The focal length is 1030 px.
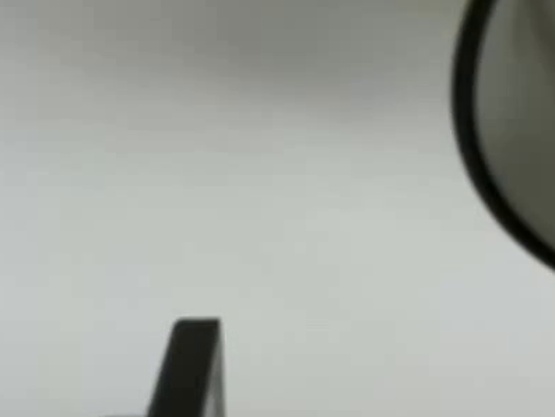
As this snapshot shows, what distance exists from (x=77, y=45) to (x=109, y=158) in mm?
39

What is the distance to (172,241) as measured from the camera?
299 mm

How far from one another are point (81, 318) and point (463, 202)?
0.14 metres

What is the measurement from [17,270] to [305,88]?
0.12 meters

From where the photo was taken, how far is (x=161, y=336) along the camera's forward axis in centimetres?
34.2

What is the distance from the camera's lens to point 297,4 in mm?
227

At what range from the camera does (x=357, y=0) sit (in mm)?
225

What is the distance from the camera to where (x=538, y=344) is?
0.32 metres

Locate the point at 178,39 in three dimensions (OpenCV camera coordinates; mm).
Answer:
(-23, -39, 239)

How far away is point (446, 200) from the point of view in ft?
0.90

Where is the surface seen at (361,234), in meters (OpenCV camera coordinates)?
(0.024, 0.007, 0.289)

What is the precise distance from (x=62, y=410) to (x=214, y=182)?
15.4cm

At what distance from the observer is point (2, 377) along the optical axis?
372mm

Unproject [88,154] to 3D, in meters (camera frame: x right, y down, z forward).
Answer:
(-0.050, -0.014, 0.273)

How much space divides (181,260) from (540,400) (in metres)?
0.14

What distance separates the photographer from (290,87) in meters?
0.25

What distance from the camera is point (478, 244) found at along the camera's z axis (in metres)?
0.29
